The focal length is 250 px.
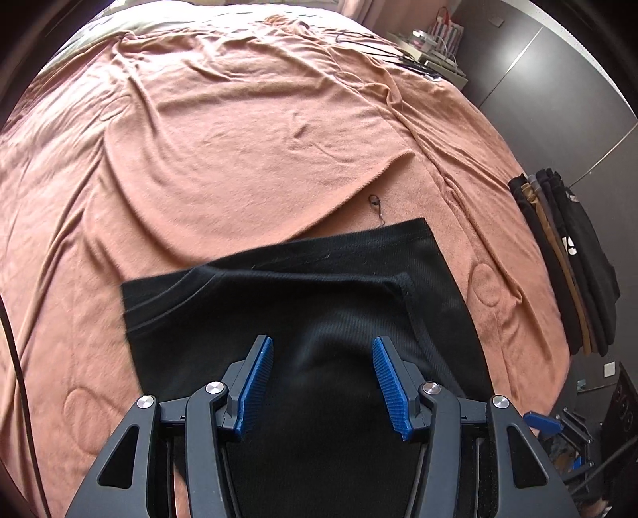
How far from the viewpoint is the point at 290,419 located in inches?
5.19

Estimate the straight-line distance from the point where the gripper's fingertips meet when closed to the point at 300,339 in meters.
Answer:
0.026

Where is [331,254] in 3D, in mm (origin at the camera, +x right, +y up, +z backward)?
(8, 16, -181)

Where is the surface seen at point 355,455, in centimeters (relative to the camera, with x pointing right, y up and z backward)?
(2.3, -12.1, -13.1)

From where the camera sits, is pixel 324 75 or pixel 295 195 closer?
pixel 295 195

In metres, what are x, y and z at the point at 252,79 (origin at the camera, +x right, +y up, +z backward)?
(-0.099, 0.281, -0.257)

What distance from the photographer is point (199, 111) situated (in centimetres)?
22.4

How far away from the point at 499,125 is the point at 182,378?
1.625 metres

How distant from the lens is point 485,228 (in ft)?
0.864

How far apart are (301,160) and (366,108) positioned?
17.5cm

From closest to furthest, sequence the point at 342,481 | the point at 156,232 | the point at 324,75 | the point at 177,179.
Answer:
the point at 342,481, the point at 156,232, the point at 177,179, the point at 324,75

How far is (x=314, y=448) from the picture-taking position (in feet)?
0.419

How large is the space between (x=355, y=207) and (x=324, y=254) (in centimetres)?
6.9

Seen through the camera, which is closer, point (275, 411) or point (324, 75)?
point (275, 411)

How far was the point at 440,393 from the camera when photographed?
0.071 meters

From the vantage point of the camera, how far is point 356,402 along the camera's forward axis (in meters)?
0.145

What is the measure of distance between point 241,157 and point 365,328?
196 mm

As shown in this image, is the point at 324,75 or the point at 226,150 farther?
the point at 324,75

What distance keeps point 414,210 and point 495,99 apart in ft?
4.670

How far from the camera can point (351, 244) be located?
0.618ft

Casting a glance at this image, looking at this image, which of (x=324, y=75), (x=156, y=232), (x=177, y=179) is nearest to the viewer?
(x=156, y=232)

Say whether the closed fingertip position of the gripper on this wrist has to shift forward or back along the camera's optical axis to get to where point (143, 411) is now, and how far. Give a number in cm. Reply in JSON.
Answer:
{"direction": "back", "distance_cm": 7.3}

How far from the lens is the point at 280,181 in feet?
0.698

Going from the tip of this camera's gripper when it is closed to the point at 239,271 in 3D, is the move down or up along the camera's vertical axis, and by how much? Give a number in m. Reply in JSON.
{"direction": "up", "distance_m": 0.037}

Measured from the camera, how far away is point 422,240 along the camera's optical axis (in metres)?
0.202

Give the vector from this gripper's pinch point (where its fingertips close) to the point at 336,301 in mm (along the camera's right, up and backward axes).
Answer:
(11, 17, -35)

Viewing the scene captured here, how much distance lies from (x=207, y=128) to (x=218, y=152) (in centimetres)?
4.9
